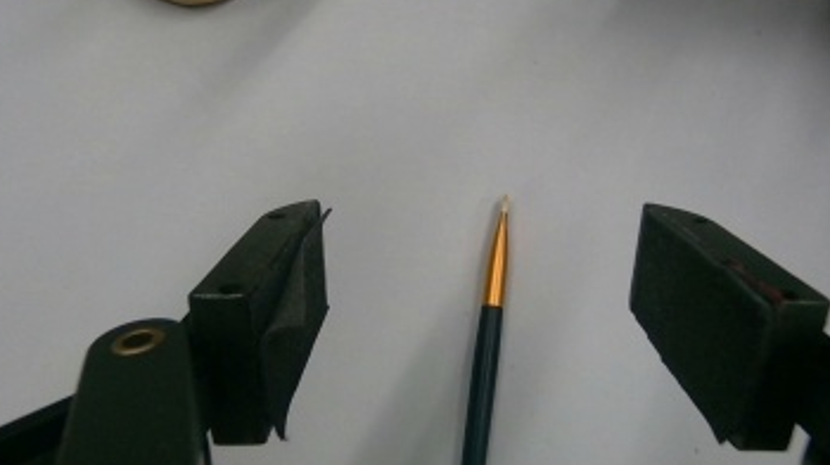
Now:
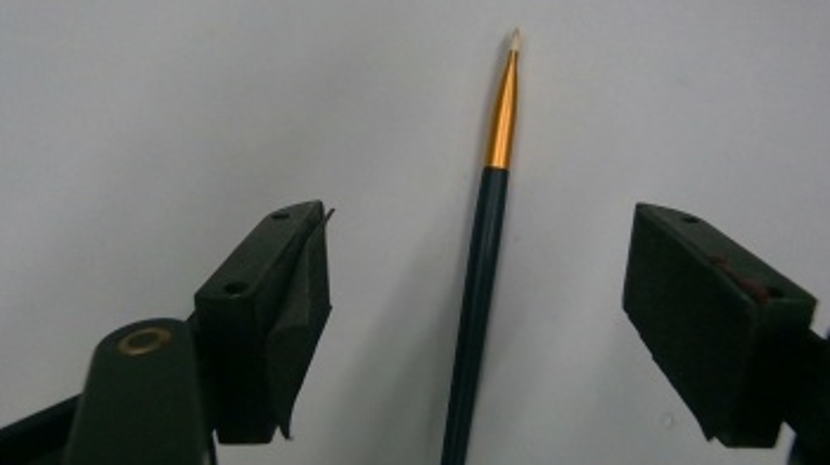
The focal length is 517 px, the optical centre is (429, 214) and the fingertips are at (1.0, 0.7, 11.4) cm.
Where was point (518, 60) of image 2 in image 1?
[507, 220]
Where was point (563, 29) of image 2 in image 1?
[543, 196]
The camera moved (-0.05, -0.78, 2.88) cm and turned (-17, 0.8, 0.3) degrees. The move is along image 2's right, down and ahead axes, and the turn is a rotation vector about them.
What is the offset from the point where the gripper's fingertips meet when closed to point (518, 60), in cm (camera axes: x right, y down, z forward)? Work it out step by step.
In image 1: (507, 220)
Lens distortion: small
Corrected for the turn = (507, 220) rotated by (17, -0.8, -0.3) degrees = (502, 62)
Disparity in x = 502 - 518 = -16 px
Pixels from centre = 502 - 429 = 73 px
Depth = (focal length × move right - pixels from centre × move ahead) / disparity = (517 × (-0.05) - 73 × 2.88) / (-16) = (-25.85 - 210.24) / (-16) = -236.09 / (-16) = 14.8 cm
Right of the camera = (x - centre x) × depth / focal length = (518 - 429) × 14.8 / 517 = 2.5 cm
Down from the camera = (y - centre y) × depth / focal length = (60 - 214) × 14.8 / 517 = -4.4 cm
From the fingertips = (right, down, depth) - fingertips = (2.5, -4.4, 14.8) - (1.0, 0.7, 11.4) = (1.5, -5.1, 3.4) cm
Would the fingertips close on that exact spot? no
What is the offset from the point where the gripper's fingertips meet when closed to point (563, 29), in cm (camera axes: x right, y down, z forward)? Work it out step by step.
In image 1: (543, 196)
Lens distortion: small
Corrected for the turn = (543, 196) rotated by (17, -0.8, -0.3) degrees = (541, 36)
Disparity in x = 541 - 563 = -22 px
Pixels from centre = 541 - 429 = 112 px
Depth = (focal length × move right - pixels from centre × move ahead) / disparity = (517 × (-0.05) - 112 × 2.88) / (-22) = (-25.85 - 322.56) / (-22) = -348.41 / (-22) = 15.8 cm
Right of the camera = (x - centre x) × depth / focal length = (563 - 429) × 15.8 / 517 = 4.1 cm
Down from the camera = (y - centre y) × depth / focal length = (29 - 214) × 15.8 / 517 = -5.7 cm
From the fingertips = (right, down, depth) - fingertips = (4.1, -5.7, 15.8) - (1.0, 0.7, 11.4) = (3.1, -6.4, 4.4) cm
Would the fingertips close on that exact spot? no
